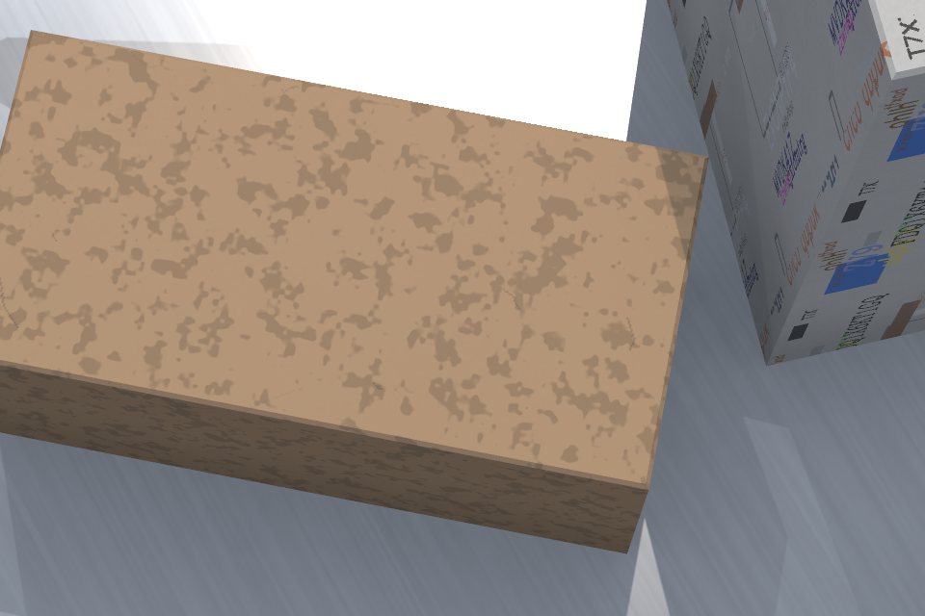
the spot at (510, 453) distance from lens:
0.516 m
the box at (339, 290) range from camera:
0.524 m
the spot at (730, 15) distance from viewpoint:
0.538 m
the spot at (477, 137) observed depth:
0.532 m
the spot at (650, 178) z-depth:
0.530 m
